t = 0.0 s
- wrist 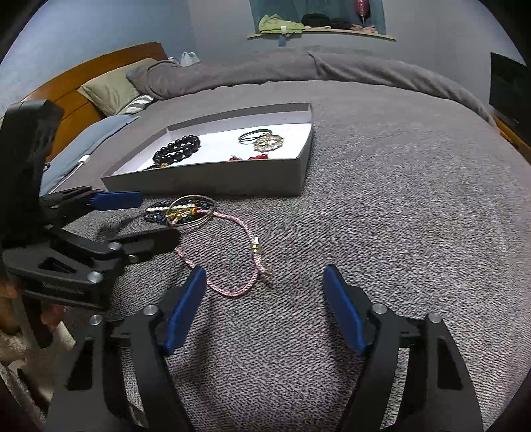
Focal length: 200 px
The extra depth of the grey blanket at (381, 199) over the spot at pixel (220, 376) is 0.05 m.
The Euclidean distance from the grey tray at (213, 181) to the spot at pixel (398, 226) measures 0.16 m.
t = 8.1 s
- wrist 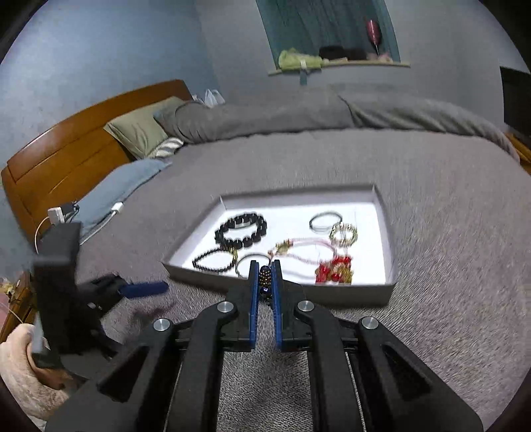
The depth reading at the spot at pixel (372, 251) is 0.23 m.
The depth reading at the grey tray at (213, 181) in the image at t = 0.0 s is 0.18 m.
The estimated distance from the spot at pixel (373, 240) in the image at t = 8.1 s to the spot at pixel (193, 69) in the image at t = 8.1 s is 2.39 m.
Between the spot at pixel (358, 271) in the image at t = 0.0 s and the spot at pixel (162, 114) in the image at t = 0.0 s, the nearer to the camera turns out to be the spot at pixel (358, 271) in the image at t = 0.0 s.
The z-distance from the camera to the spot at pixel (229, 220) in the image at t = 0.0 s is 0.16 m.
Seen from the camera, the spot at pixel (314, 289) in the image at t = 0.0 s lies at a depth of 0.12 m.
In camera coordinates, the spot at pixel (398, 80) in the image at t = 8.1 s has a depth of 1.44 m.
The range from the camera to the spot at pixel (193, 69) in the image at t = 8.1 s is 1.71 m.
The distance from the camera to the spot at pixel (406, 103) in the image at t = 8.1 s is 0.54 m.
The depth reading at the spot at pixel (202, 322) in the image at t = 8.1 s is 0.07 m.
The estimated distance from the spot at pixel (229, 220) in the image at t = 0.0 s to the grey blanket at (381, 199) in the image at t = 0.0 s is 0.13 m.
